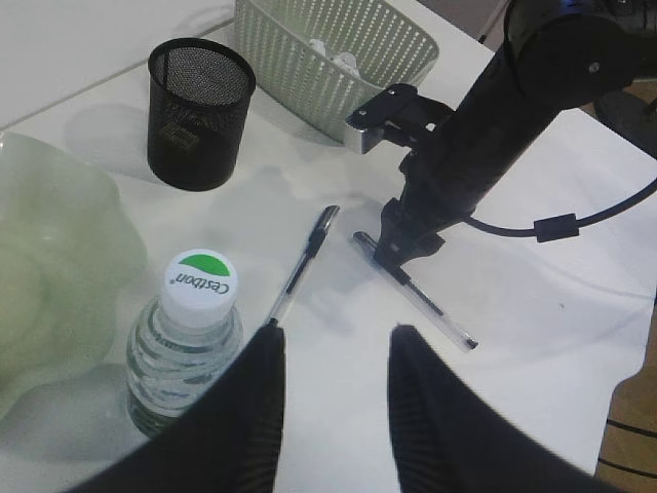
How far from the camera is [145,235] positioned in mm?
423

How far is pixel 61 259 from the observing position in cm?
38.3

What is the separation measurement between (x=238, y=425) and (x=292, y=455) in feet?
1.02

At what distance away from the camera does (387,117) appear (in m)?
0.36

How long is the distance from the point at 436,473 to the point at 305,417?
32.2cm

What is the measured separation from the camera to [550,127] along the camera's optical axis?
0.73 m

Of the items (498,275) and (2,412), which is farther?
(498,275)

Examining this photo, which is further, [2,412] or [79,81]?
[79,81]

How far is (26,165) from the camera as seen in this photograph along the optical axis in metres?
0.37

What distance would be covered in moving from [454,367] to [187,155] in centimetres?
29.5

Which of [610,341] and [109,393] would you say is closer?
[109,393]

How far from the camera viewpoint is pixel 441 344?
45.5 centimetres

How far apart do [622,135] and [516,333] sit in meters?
2.22

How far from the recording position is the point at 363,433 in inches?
15.17

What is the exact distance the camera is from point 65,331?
1.156 feet

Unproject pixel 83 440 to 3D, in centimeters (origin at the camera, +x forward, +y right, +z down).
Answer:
(32.4, -15.6, 13.4)

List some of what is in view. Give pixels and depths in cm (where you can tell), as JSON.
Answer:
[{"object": "pen holder", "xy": [197, 113], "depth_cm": 39.4}, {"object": "water bottle", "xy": [191, 333]}, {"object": "basket", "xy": [330, 55]}]

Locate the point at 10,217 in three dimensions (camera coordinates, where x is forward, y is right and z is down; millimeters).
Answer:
(384, -240, -9)
